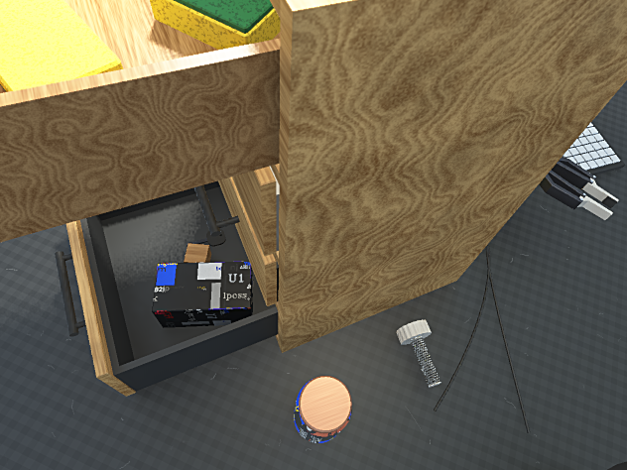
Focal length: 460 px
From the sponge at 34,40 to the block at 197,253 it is 414mm.
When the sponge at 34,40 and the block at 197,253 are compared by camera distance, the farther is the block.
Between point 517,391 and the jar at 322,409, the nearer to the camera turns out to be the jar at 322,409.
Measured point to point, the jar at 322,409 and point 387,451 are 152mm apart.
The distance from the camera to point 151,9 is 387mm.
